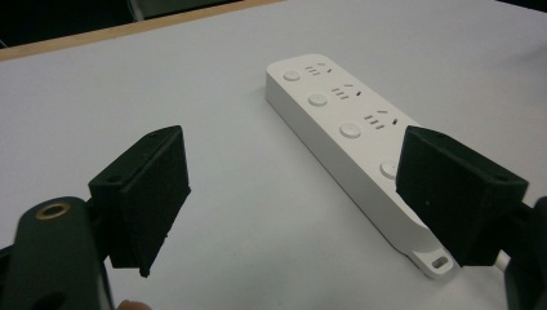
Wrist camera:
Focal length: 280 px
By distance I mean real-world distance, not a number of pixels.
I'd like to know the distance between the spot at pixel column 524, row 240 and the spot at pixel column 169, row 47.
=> 15.9 inches.
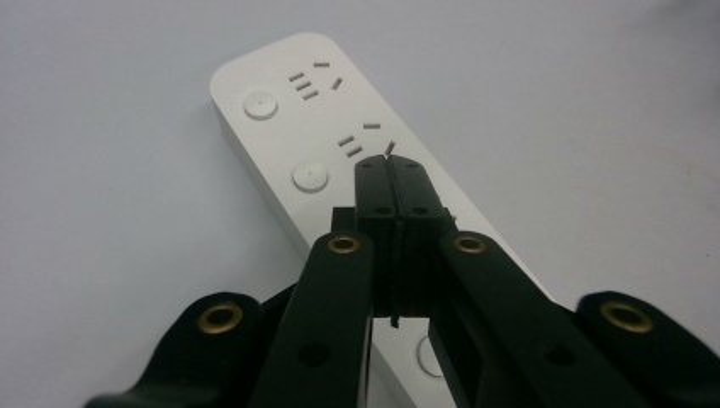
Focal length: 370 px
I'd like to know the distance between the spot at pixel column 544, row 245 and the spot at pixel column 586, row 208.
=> 1.4 inches.
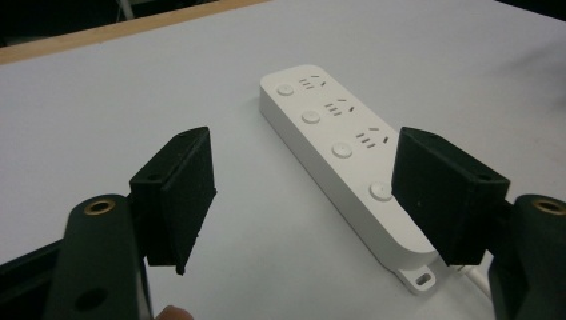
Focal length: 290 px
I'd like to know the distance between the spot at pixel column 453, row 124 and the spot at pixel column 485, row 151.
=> 1.6 inches.
